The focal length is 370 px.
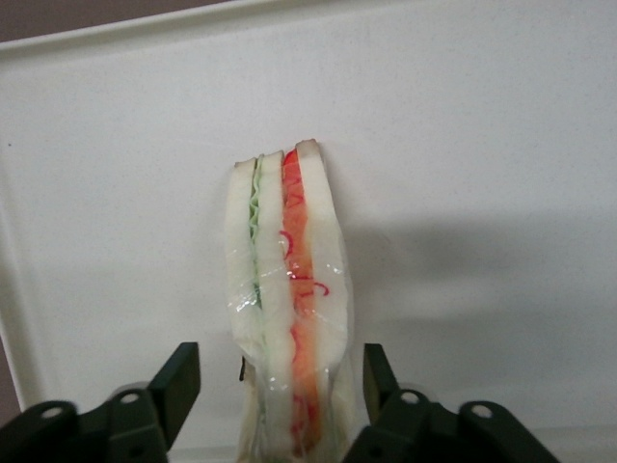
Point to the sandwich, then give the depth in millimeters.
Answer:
(288,309), 141 millimeters

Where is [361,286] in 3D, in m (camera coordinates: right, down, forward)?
(0.028, 0.028, 0.209)

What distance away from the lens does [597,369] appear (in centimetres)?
20.6

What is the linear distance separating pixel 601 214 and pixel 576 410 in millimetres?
111

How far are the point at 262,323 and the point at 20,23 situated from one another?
0.698 feet

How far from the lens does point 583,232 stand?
0.20 metres

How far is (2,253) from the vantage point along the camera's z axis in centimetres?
22.4

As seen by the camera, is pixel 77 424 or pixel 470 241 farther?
pixel 470 241

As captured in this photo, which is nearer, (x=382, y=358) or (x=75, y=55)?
(x=382, y=358)

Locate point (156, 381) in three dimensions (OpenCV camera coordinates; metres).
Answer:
(-0.050, 0.047, 0.121)

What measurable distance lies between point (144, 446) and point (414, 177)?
166 millimetres

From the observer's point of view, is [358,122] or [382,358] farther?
[358,122]

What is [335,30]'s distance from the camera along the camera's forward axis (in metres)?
0.19

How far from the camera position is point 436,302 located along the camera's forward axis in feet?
0.68

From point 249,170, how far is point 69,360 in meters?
0.17

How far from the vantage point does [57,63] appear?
20.3 centimetres

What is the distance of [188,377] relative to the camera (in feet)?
0.46

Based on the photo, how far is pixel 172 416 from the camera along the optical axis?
0.12m
